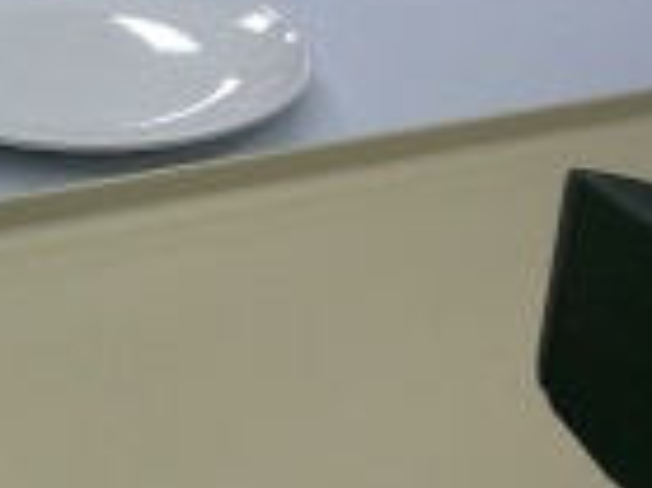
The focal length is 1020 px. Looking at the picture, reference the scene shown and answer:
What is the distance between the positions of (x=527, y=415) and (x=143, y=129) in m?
0.175

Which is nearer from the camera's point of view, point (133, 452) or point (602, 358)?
point (602, 358)

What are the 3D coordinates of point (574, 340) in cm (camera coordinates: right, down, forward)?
(2.2, 0.9, 10.2)

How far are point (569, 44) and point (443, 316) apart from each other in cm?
28.5

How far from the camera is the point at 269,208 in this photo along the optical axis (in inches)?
14.64

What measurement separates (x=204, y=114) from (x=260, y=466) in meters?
0.186

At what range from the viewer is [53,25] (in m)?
0.476

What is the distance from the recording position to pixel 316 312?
0.325 meters

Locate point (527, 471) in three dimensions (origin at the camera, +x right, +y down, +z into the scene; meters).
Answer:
(0.049, 0.058, 0.285)

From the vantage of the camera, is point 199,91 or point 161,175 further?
point 199,91

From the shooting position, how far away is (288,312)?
12.69 inches

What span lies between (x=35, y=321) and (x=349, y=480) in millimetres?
99

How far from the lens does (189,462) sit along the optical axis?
258 mm

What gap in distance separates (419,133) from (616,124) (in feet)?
0.330

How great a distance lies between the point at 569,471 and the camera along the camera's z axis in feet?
0.948

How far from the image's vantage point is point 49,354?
0.920ft

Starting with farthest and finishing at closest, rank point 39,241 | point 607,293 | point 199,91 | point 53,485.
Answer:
point 199,91 > point 39,241 > point 53,485 > point 607,293

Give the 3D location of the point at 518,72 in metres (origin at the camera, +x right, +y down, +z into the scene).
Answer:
(0.091, -0.085, 0.528)

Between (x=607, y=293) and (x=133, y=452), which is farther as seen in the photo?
(x=133, y=452)

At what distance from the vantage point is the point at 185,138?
1.252 ft

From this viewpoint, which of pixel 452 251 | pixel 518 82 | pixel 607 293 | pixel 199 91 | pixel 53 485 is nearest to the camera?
pixel 607 293

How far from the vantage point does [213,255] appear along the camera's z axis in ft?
1.116

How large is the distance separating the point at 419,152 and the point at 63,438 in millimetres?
210
